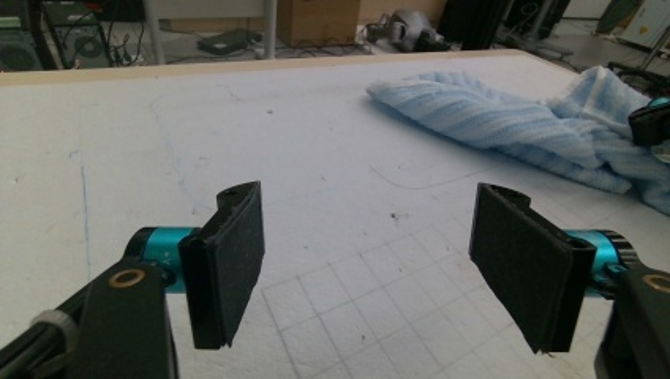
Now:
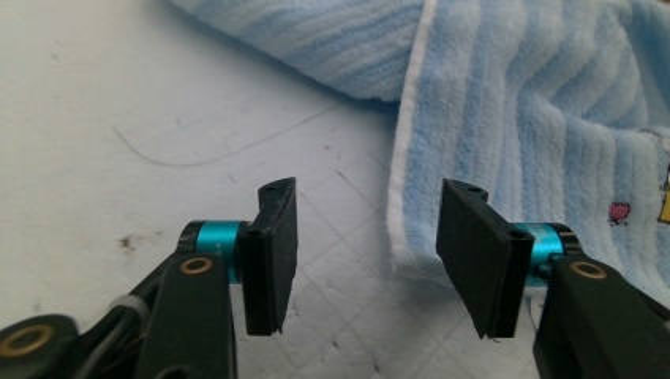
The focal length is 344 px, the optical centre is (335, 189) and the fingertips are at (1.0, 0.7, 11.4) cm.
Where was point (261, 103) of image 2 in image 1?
[441, 163]
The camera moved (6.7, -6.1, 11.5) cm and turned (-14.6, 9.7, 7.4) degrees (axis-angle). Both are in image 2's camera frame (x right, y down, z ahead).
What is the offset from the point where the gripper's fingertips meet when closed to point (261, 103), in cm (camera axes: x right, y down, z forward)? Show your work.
In image 1: (441, 163)
Lens distortion: small
With the camera's turn undone = (441, 163) rotated by (14.6, -9.7, -7.4) degrees = (374, 64)
Parallax in x = 374 - 261 = 113 px
Pixels from centre = 374 - 335 = 39 px
Depth = (focal length × move right - pixels from centre × move ahead) / parallax = (344 × 6.7 - 39 × 11.5) / 113 = (2304.8 - 448.5) / 113 = 1856.3 / 113 = 16.4 cm
Right of the camera = (x - centre x) × depth / focal length = (261 - 335) × 16.4 / 344 = -3.5 cm
Down from the camera = (y - centre y) × depth / focal length = (103 - 189) × 16.4 / 344 = -4.1 cm
Offset = (right, down, depth) - fingertips = (-3.5, -4.1, 16.4) - (1.0, 0.7, 11.4) = (-4.5, -4.8, 5.0) cm
Between the fingers? no
